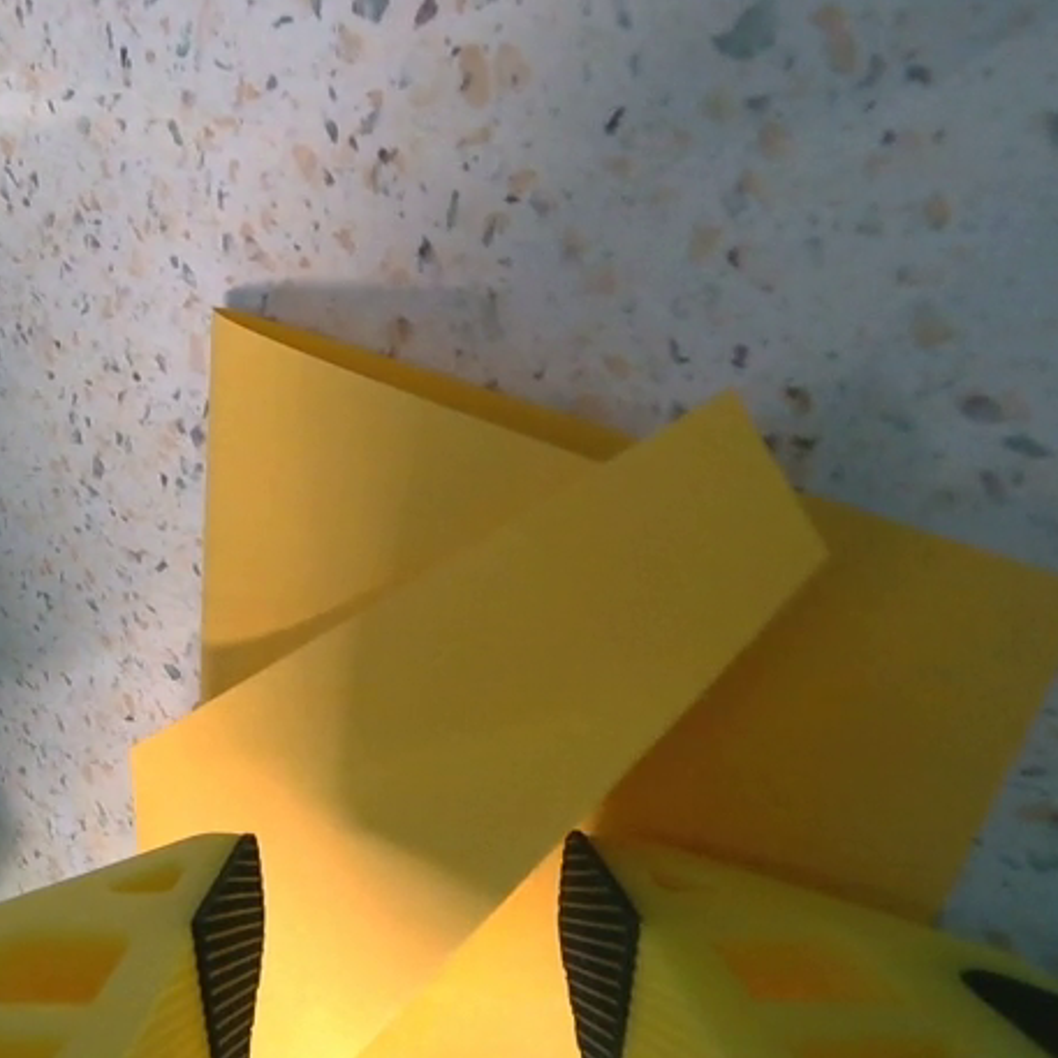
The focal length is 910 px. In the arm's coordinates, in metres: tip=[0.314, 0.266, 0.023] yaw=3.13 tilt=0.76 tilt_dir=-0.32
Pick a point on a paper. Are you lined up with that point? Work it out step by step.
Paper: at (408, 760)
Going straight down, the gripper lands at: (433, 866)
Offset right in the image ≈ -0.004 m
Offset up in the image ≈ 0.011 m
Image right, in the arm's axes = (cos(yaw), sin(yaw)) = (cos(3.13), sin(3.13)) = (-1.000, 0.012)
Image up, in the arm's axes = (-sin(yaw), cos(yaw)) = (-0.012, -1.000)
Move = offset right × image right + offset up × image up = -0.004 × (-1.000, 0.012) + 0.011 × (-0.012, -1.000) = (0.004, -0.011) m
New position = tip + move = (0.314, 0.266) + (0.004, -0.011) = (0.318, 0.255) m
Length of the move = √(0.004² + (-0.011)²) = 0.012 m
Lined up (within 0.02 m)? 0.012 < 0.02, so yes
